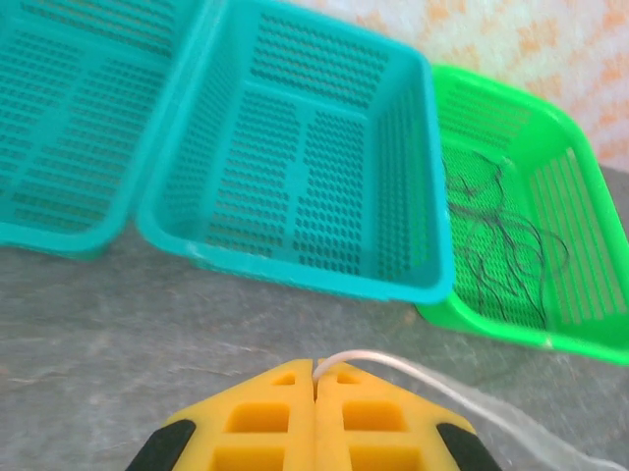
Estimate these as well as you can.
Query: In three-dimensional space, how far apart are the spot at pixel 444,202 and the spot at pixel 178,258 in centimeters? Use a full sentence.
Result: The actual distance between the spot at pixel 444,202 and the spot at pixel 178,258 is close to 26.2 cm.
Query: How far off is the spot at pixel 25,59 from whoever took this picture in centimeters? Use a full sentence.
Result: Along the camera's viewing axis, the spot at pixel 25,59 is 43.0 cm out.
Query: Measure how much further back the spot at pixel 444,202 is relative to the spot at pixel 71,435. Measure in centimeters. Use a full sentence.
Result: Compared with the spot at pixel 71,435, the spot at pixel 444,202 is farther from the lens by 7.8 cm.
Query: For this image, determine the depth of the spot at pixel 311,318. Measure in centimeters. Use a full sentence.
Result: Along the camera's viewing axis, the spot at pixel 311,318 is 39.0 cm out.
Query: Say the depth of the spot at pixel 119,415. Measure in centimeters. Use a full sentence.
Result: The scene depth at the spot at pixel 119,415 is 30.3 cm.
Query: How long would a straight line from the spot at pixel 119,415 to the spot at pixel 59,52 be in centimeters? Use a full sentence.
Result: The distance separating the spot at pixel 119,415 and the spot at pixel 59,52 is roughly 41.2 cm.
Query: The spot at pixel 59,52 vs the spot at pixel 178,258, which is nearer the lens? Use a full sentence.
Result: Comparing how far the spot at pixel 59,52 and the spot at pixel 178,258 are from the camera, the nearer is the spot at pixel 178,258.
